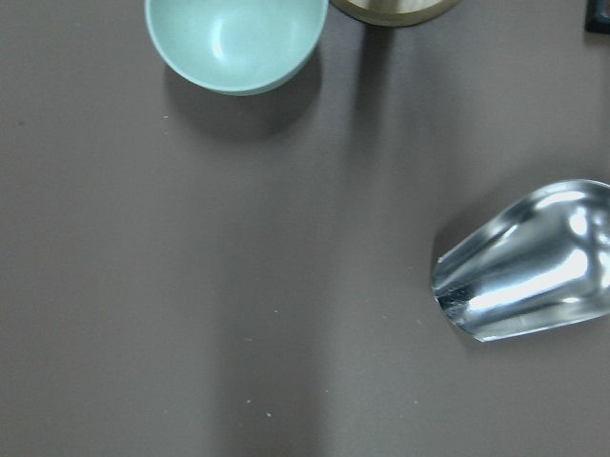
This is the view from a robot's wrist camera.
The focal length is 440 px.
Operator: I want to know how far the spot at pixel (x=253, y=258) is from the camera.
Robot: 363 millimetres.
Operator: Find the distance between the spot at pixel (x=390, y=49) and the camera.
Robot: 362 millimetres.
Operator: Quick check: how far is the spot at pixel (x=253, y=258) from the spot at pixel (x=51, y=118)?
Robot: 217 millimetres.
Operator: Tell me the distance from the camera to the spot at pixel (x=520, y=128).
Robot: 350 millimetres.
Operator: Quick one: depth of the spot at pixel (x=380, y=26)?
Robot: 364 millimetres.
